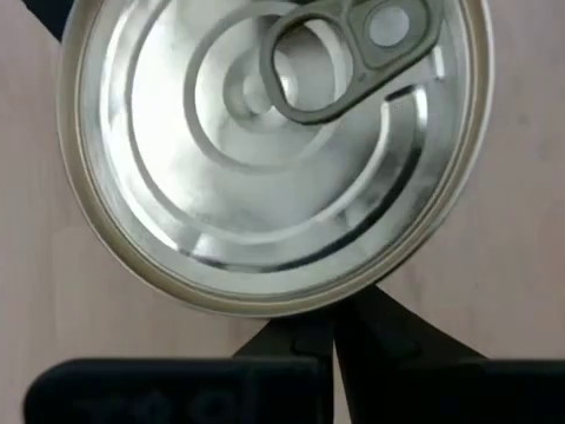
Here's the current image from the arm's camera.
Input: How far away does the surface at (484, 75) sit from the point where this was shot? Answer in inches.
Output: The camera is 2.7 in from the surface at (484, 75).
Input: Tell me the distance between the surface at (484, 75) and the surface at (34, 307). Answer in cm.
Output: They're about 18.0 cm apart.
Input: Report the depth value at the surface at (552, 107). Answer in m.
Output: Roughly 0.159 m from the viewpoint.
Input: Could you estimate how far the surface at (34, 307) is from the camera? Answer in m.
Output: Around 0.161 m.
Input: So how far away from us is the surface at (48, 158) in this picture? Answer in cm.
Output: It's about 17.8 cm away.
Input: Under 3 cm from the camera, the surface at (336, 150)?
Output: no
